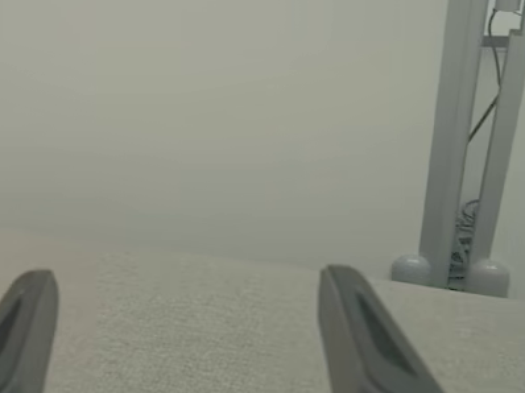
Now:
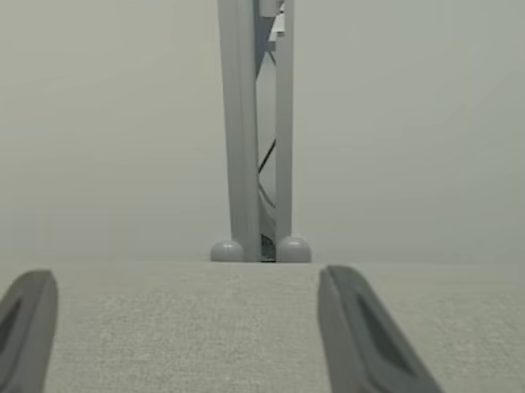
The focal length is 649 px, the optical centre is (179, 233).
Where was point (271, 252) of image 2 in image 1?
[460, 273]
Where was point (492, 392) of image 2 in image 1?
out of view
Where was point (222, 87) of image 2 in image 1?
[436, 88]
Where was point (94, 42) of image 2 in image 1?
[299, 28]
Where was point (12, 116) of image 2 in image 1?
[199, 100]
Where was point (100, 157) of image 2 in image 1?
[286, 151]
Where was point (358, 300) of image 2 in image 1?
on the gripper
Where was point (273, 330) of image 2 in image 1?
out of view
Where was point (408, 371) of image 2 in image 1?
on the gripper
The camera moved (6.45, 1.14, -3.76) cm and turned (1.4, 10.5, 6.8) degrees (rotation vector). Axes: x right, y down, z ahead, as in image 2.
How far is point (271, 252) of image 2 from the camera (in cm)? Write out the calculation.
Same point in image 1: (460, 273)
Lens distortion: small
Without the rotation = (460, 273) rotated by (-1.4, -10.5, -6.8) degrees = (332, 261)
Shift in x = 332 - 271 = 61 px
Pixels from centre = 332 - 179 = 153 px
Depth = (focal length * move right - pixels from centre * move ahead) / shift = (649 * 6.45 - 153 * (-3.76)) / 61 = (4186.05 - (-575.28)) / 61 = 4761.33 / 61 = 78.1 cm
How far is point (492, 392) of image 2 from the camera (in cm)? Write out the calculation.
Same point in image 1: out of view, so can't triangulate
Depth ~ 30.8 cm
